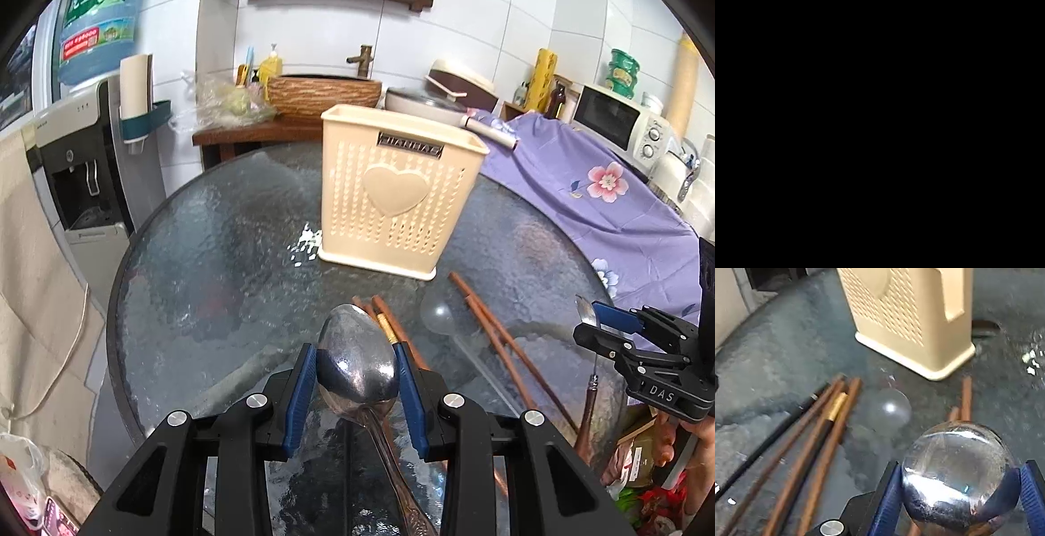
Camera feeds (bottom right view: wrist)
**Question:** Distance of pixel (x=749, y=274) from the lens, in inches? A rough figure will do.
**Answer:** 41

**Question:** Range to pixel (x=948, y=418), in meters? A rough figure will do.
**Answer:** 0.25

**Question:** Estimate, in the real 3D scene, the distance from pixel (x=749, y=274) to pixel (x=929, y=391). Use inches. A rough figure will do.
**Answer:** 41

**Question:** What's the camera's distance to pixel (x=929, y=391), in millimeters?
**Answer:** 277

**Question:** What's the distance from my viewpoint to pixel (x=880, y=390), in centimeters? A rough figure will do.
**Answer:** 29

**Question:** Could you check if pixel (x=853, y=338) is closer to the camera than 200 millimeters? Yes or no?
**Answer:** no

